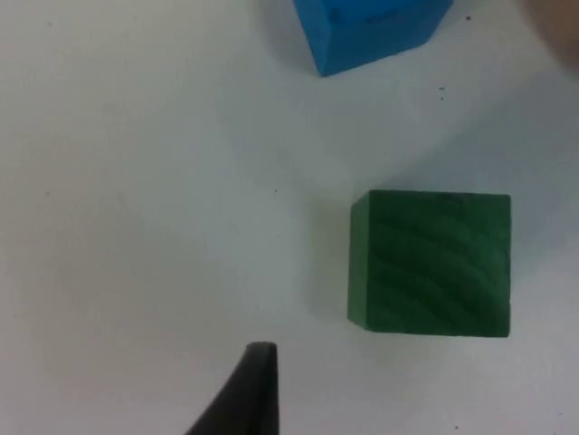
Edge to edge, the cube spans 0.063 meters.
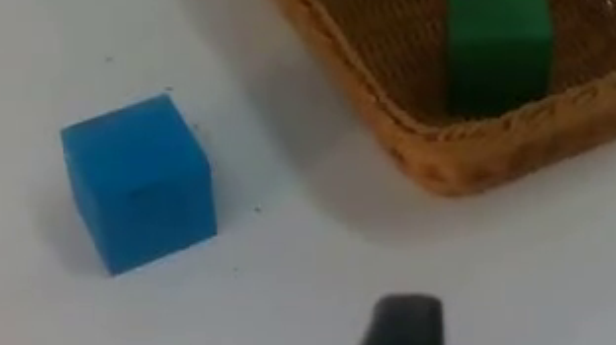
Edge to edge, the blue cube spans 0.061 meters.
